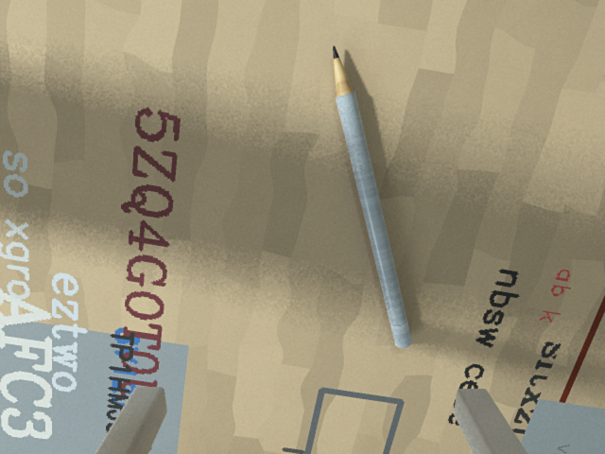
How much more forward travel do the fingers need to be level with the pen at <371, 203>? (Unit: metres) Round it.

The pen at <371, 203> is 0.07 metres ahead.

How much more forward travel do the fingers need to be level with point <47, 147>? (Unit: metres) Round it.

Point <47, 147> is 0.08 metres ahead.

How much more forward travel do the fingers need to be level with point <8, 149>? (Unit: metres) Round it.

Point <8, 149> is 0.08 metres ahead.

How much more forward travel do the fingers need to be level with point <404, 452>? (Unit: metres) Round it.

Point <404, 452> is 0.07 metres ahead.

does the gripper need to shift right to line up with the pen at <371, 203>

Yes.

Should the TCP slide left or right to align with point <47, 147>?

The answer is left.

